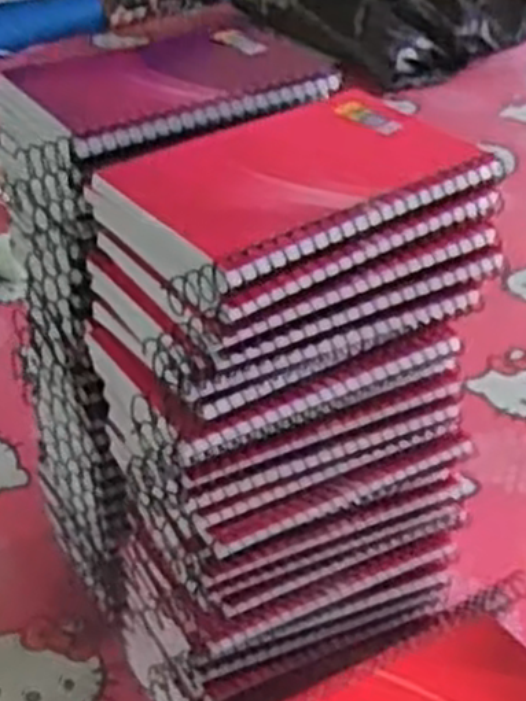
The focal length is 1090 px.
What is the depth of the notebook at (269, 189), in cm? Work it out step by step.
Endpoints: (126, 249), (457, 135)
Real size ≈ 13.2 cm
Apparent size = √((457 - 126)² + (249 - 135)²) = 350 px
Depth = focal length × real size / apparent size = 1090 × 13.2 / 350 = 41.1 cm
